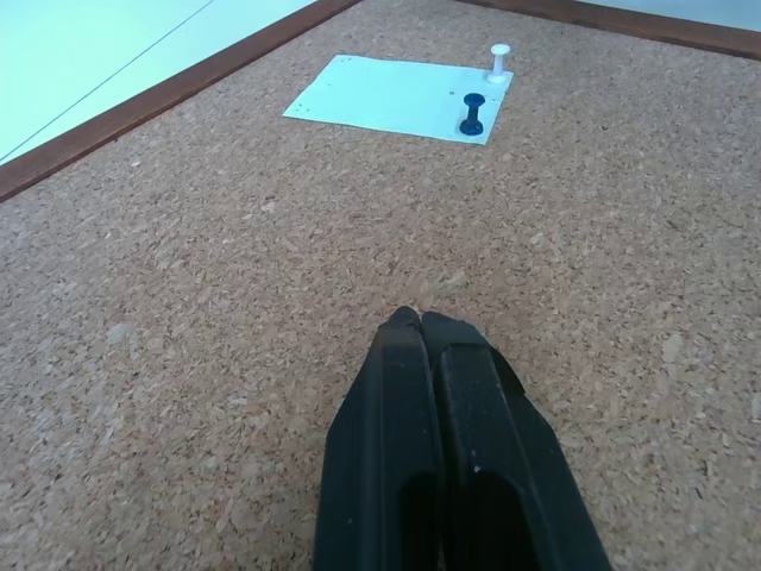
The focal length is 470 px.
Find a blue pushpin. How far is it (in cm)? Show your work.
Location: (475, 115)
Edge pixels: (470, 134), (472, 93)
Size in pixels = √((472 - 470)² + (134 - 93)²) = 41 px
Real size ≈ 1.3 cm
Distance = focal length × real size / size in pixels = 470 × 1.3 / 41 = 14.9 cm
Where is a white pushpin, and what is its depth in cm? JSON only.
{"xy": [500, 57], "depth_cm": 17.1}
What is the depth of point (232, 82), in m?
0.194
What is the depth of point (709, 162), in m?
0.139
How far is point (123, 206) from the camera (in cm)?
14.7
